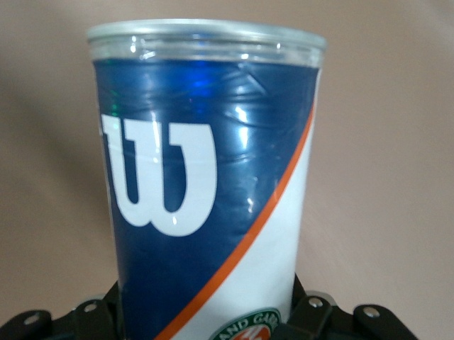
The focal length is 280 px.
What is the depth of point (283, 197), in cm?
8.7
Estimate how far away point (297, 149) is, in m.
0.09
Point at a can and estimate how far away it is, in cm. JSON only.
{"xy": [207, 100], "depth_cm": 7.2}
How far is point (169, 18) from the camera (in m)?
0.32
